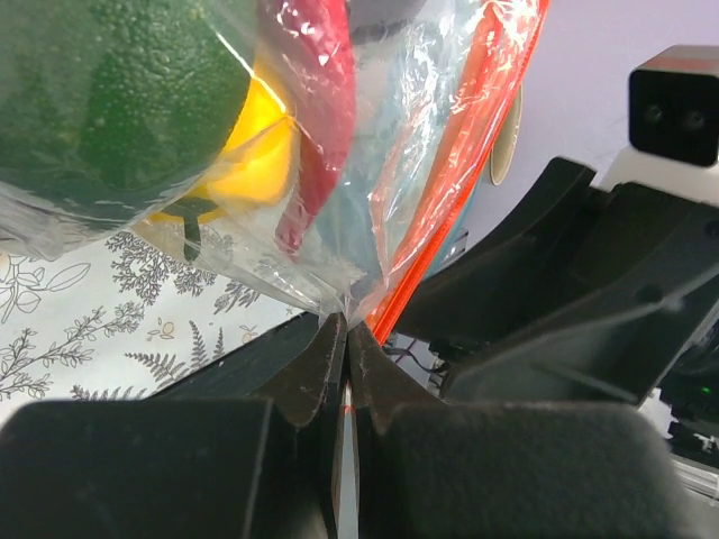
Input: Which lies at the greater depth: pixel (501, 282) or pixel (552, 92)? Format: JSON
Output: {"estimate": "pixel (552, 92)"}
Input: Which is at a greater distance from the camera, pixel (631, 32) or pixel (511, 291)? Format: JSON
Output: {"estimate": "pixel (631, 32)"}
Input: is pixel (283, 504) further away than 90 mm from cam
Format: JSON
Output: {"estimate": false}
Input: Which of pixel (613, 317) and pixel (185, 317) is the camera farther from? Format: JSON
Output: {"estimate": "pixel (185, 317)"}
